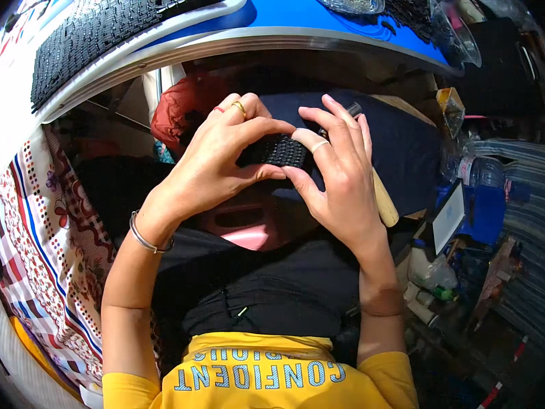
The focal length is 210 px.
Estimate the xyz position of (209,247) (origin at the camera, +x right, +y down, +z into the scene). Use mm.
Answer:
(-135, 92, 430)

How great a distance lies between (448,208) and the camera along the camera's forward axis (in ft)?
2.25

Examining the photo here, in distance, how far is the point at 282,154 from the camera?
0.20m

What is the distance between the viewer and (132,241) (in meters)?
0.19

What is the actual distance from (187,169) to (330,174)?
0.12 metres

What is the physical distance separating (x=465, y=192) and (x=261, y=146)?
3.528 ft

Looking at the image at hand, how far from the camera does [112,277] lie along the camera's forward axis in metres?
0.20

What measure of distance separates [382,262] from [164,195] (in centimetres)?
25.0

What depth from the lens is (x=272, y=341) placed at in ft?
0.88

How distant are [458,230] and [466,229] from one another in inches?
4.59

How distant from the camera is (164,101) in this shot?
1.536 ft

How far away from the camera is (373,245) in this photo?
0.682 feet

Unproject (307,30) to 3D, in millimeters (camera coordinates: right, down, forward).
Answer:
(32, -158, 141)

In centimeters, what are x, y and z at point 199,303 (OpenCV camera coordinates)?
(-13.7, 18.6, 34.8)

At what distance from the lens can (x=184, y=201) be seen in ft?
0.57

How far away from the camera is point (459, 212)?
712mm
